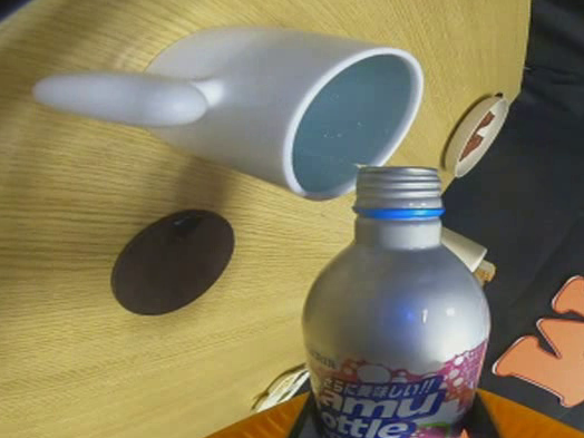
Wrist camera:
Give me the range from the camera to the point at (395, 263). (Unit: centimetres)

10.2 cm.

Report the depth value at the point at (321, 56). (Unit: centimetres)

9.9 cm.

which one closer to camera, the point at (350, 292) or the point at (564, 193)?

The point at (350, 292).

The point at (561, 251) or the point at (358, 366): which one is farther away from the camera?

The point at (561, 251).

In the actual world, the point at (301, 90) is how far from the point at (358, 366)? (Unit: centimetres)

9.3 cm.

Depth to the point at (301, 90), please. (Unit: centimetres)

9.5 cm.

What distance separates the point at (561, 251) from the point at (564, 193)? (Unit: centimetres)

13.3 cm.

